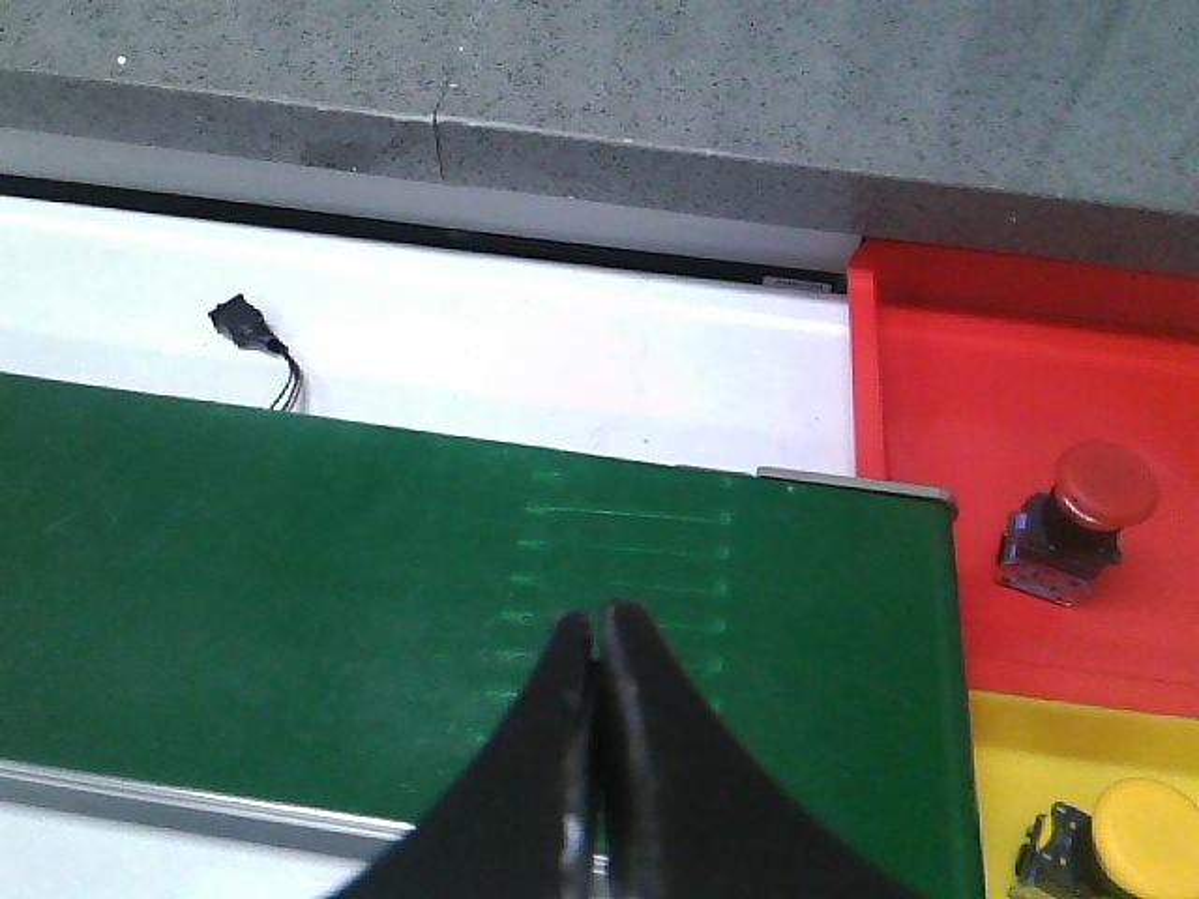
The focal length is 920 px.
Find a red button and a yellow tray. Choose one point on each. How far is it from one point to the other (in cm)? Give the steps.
Red button: pixel (1106, 487), depth ≈ 35.5 cm
Yellow tray: pixel (1042, 753), depth ≈ 36.6 cm
Offset in the image plane ≈ 10.8 cm
Depth offset = 36.6 - 35.5 = 1.1 cm
Straight-line distance = sqrt(offset in the image plane^2 + depth offset^2) = sqrt(10.8^2 + 1.1^2) = 10.9 cm
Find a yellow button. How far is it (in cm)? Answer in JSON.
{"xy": [1147, 825], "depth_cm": 28.4}
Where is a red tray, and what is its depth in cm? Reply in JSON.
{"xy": [997, 360], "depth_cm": 48.7}
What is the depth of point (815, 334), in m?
0.498
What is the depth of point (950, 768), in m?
0.301
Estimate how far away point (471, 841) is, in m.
0.067
